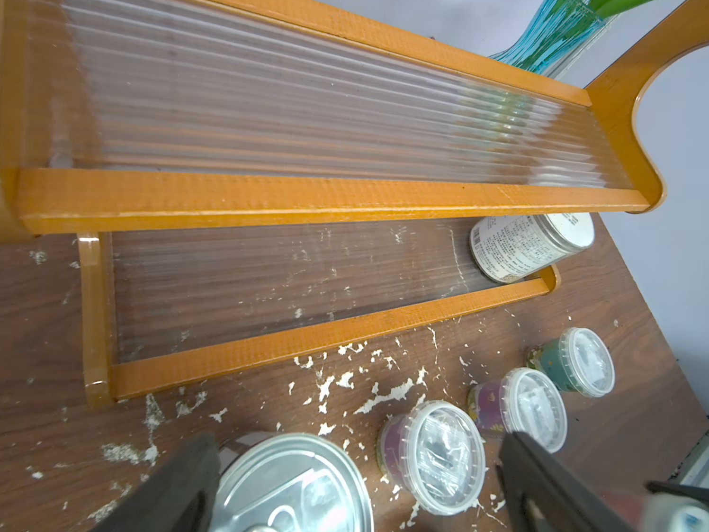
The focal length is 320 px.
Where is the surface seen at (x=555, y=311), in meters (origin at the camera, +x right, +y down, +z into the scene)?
(0.285, 0.060, 0.452)

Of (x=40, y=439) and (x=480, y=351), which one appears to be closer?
(x=40, y=439)

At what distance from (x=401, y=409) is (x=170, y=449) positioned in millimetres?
187

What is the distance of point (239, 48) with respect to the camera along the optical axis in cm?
16.7

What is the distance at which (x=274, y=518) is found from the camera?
0.129 meters

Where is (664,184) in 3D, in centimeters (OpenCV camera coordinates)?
(31.3, -7.7, 32.0)

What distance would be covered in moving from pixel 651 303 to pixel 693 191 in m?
0.202

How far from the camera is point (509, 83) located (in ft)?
0.940

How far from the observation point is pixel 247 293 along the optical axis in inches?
10.79

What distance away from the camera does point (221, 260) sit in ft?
0.902

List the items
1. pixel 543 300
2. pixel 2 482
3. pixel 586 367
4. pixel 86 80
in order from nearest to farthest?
1. pixel 86 80
2. pixel 2 482
3. pixel 586 367
4. pixel 543 300

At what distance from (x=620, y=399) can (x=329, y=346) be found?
1.461 feet

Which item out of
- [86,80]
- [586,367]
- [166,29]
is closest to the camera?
[86,80]

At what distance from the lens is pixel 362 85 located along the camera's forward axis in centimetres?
20.0

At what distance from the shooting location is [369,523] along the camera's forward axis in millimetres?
143

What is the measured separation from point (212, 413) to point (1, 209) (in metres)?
0.183

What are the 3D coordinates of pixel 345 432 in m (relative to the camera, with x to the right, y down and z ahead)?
(-0.007, 0.131, 0.268)

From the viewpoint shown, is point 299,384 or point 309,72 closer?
point 309,72

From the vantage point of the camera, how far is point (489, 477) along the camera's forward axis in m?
0.311

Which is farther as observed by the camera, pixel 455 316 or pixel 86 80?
pixel 455 316

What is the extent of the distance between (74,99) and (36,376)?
175 mm

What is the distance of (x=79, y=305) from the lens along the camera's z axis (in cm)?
22.3

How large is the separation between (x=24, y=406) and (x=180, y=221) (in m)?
0.181
